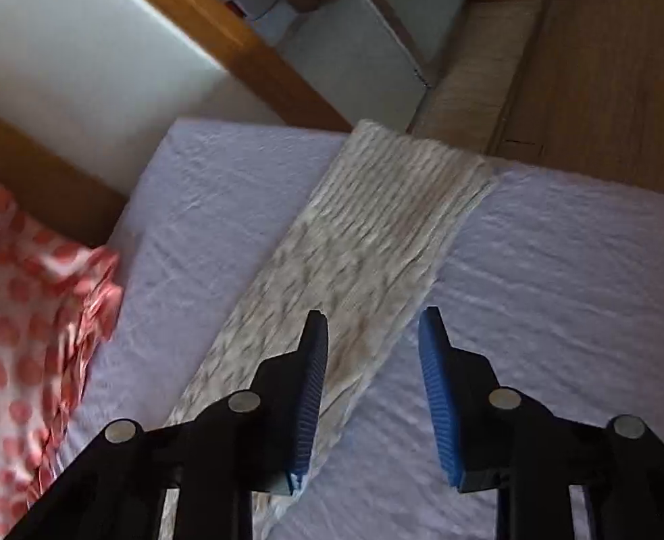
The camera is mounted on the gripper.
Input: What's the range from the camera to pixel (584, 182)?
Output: approximately 13.3 cm
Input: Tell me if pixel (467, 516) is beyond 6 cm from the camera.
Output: yes
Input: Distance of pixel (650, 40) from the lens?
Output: approximately 66.6 cm
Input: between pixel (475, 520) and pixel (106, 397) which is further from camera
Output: pixel (106, 397)
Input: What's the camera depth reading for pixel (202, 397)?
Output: approximately 21.4 cm
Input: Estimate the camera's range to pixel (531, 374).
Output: approximately 12.4 cm
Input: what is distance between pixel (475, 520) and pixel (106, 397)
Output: approximately 28.4 cm
